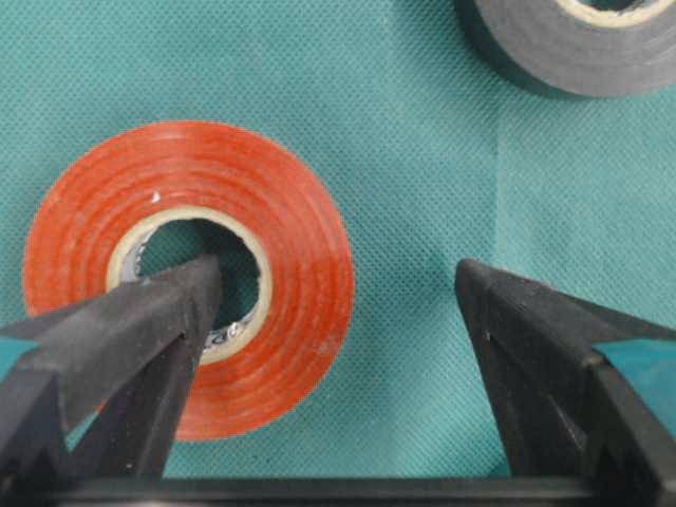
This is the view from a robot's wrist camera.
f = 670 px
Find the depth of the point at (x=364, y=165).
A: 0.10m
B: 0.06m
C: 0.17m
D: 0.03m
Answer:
C
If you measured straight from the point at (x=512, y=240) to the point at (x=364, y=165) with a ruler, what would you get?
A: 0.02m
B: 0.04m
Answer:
B
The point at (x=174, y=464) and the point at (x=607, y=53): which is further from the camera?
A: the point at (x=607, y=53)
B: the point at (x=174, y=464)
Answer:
B
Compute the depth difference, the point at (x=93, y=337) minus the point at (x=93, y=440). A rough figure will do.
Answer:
-0.02m.
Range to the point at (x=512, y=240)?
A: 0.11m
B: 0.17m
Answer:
B
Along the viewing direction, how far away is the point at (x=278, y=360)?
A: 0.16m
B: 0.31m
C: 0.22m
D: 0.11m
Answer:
A
